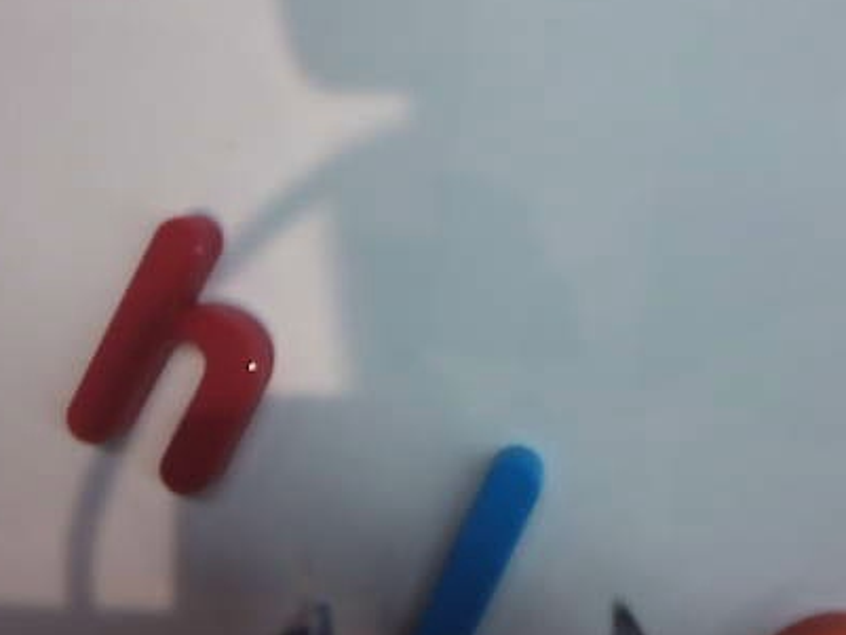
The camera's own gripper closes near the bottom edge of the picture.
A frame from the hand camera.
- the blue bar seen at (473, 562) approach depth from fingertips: 2.1 cm
